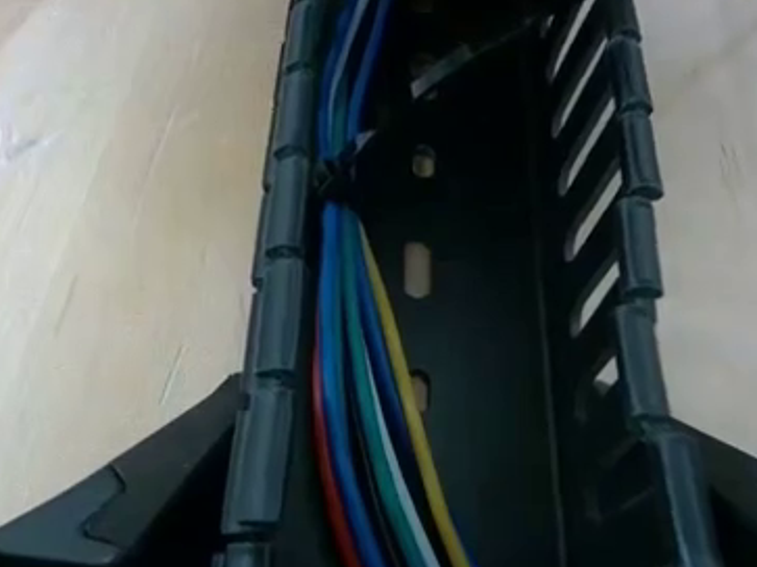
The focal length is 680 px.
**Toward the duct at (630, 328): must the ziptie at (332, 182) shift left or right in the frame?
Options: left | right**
right

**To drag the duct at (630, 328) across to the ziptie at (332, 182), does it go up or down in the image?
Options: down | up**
up

